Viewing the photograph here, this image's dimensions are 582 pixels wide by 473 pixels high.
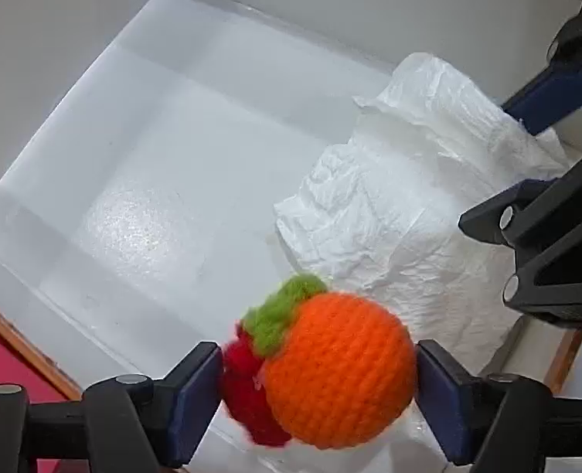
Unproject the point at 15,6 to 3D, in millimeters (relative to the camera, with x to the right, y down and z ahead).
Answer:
(-143, -116, 256)

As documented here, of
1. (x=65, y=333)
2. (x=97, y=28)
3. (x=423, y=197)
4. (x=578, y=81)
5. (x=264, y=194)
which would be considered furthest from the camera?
(x=97, y=28)

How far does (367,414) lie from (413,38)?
0.679 ft

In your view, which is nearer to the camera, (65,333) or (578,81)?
(578,81)

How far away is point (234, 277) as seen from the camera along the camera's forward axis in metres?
0.27

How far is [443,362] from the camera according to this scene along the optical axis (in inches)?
4.82

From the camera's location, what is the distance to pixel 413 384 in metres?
0.13

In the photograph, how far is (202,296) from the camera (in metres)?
0.27

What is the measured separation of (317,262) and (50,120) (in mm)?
189

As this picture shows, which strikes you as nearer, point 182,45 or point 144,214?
point 144,214

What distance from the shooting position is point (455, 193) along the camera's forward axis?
0.22 m

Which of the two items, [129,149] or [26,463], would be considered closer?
[26,463]

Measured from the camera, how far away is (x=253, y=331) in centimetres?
13.3

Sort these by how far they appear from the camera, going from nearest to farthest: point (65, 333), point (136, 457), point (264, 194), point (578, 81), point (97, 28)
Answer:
point (136, 457) → point (578, 81) → point (65, 333) → point (264, 194) → point (97, 28)

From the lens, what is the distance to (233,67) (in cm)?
31.3

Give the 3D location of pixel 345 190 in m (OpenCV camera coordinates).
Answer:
(0.023, -0.019, 0.241)

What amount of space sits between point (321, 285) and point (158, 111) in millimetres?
200

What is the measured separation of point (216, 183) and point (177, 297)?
60 mm

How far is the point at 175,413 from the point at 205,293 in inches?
6.57

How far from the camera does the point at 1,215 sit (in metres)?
0.30

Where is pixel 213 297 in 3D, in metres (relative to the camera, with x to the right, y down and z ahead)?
(-0.036, 0.029, 0.267)

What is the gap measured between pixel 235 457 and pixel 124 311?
88 mm

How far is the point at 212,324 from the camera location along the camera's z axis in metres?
0.26
